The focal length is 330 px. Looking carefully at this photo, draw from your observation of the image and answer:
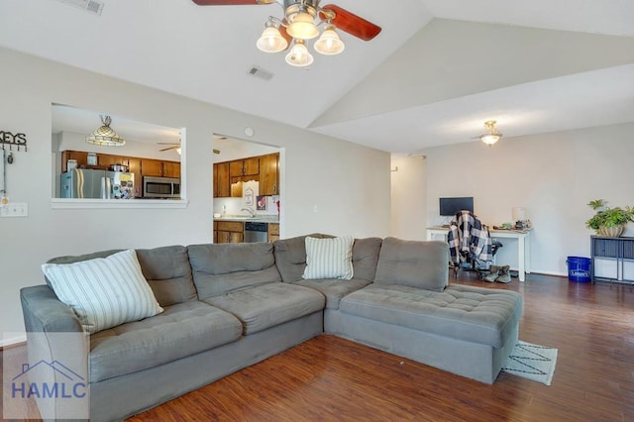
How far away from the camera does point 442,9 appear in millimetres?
3613

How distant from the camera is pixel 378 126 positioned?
202 inches

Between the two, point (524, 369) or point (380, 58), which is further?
point (380, 58)

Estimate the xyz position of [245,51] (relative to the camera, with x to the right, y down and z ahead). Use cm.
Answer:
(-78, -174, 353)

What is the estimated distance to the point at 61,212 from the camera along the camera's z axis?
9.96ft

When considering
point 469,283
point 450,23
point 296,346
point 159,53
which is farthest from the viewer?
point 469,283

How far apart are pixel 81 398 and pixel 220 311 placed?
863mm

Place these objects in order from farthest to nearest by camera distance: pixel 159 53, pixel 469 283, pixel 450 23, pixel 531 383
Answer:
pixel 469 283 > pixel 450 23 > pixel 159 53 > pixel 531 383

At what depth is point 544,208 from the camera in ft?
18.6

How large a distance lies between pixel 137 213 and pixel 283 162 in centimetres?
225

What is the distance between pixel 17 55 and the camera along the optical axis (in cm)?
280

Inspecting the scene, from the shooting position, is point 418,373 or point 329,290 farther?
point 329,290

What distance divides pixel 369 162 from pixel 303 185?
2136mm

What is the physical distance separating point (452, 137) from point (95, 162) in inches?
260

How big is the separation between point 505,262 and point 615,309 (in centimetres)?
233

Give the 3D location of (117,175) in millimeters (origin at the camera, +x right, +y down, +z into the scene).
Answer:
(-3197, -563, 5215)

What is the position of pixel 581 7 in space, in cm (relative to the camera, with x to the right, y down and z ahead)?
(222, -171, 273)

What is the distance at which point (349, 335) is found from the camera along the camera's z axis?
111 inches

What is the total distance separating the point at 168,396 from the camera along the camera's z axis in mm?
1934

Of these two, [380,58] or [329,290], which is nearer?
[329,290]

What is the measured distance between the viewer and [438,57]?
155 inches

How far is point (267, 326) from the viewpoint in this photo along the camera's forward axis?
2.41m

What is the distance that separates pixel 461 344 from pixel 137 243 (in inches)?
128
